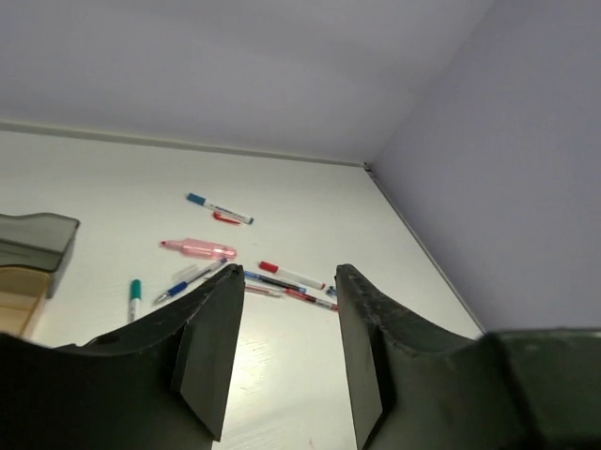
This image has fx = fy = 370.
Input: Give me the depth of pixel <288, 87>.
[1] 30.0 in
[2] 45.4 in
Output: 1
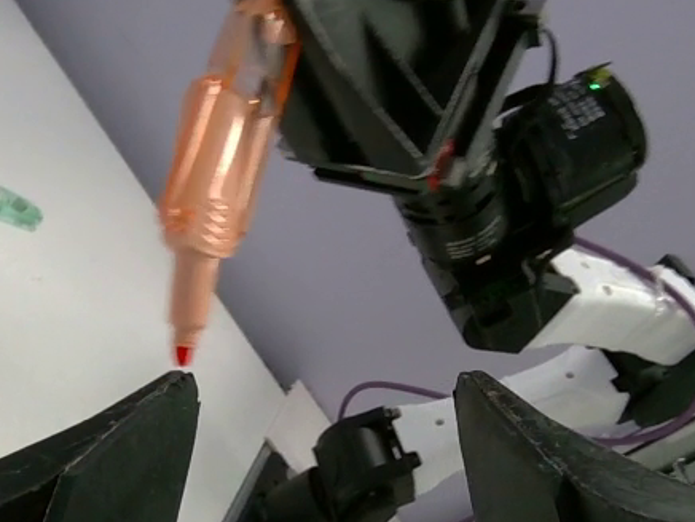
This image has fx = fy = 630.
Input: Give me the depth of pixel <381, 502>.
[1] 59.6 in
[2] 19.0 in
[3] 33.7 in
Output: 2
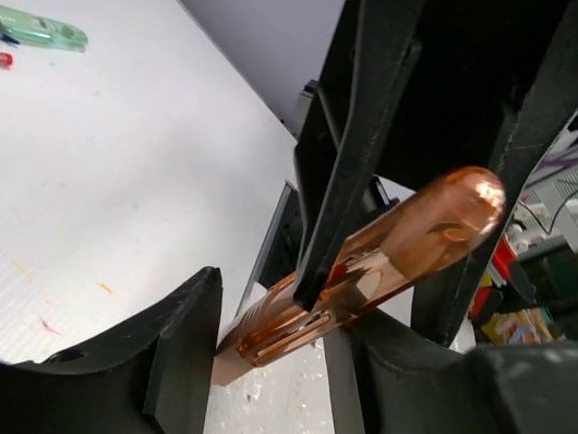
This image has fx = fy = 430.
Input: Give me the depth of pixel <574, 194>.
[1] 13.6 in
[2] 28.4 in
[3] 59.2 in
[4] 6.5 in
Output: 2
